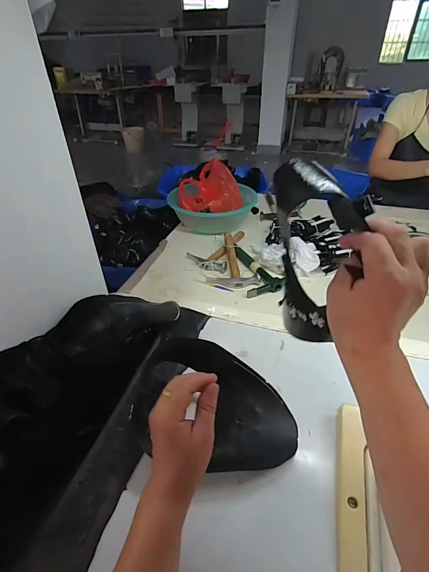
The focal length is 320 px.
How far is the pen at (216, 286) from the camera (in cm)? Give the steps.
Edge pixels: (194, 280), (233, 290)
Actual size parallel to the image plane ≈ 11.2 cm
Size in pixels = √((233 - 194)² + (290 - 280)²) = 40 px
Distance = focal length · actual size / size in pixels = 320 · 11.2 / 40 = 89.6 cm
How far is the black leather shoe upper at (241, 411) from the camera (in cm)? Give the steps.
Edge pixels: (131, 415), (292, 415)
Actual size parallel to the image plane ≈ 22.7 cm
Size in pixels = 292 - 131 = 161 px
Distance = focal length · actual size / size in pixels = 320 · 22.7 / 161 = 45.1 cm
